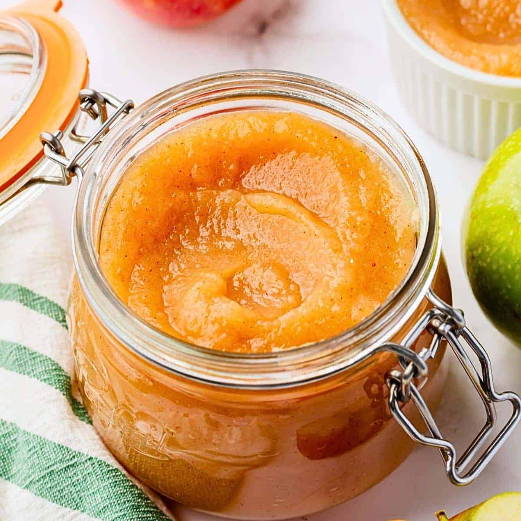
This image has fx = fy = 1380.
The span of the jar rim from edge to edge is 3.8 in.
